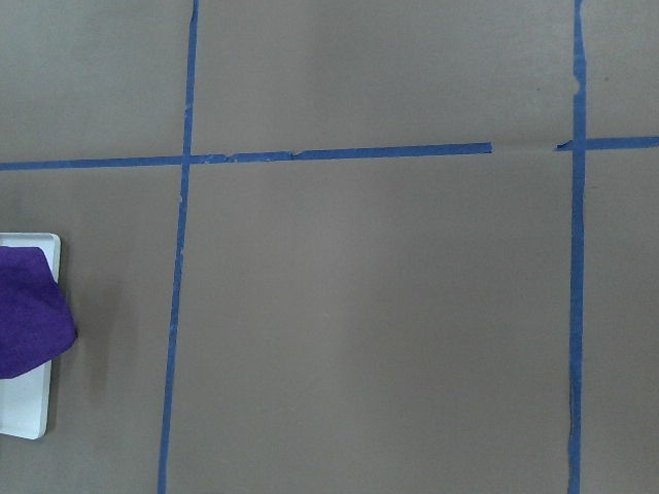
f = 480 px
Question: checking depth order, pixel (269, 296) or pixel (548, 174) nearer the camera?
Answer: pixel (548, 174)

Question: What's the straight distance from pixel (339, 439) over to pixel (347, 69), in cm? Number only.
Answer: 36.6

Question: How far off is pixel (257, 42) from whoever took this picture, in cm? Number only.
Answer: 51.8

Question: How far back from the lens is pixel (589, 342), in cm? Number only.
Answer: 39.8

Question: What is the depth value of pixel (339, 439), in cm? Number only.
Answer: 45.5

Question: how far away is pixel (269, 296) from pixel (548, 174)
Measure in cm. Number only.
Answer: 28.9

